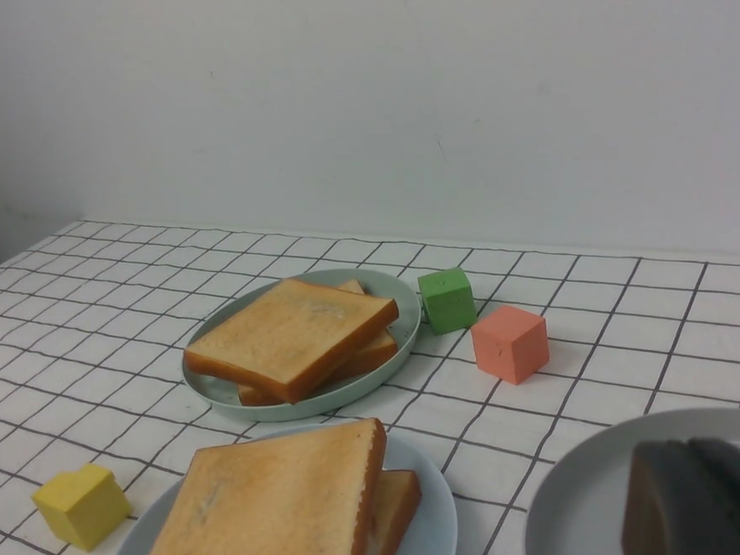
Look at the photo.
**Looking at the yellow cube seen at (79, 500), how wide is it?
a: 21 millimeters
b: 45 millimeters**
b

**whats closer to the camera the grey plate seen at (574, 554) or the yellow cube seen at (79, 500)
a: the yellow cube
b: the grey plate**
b

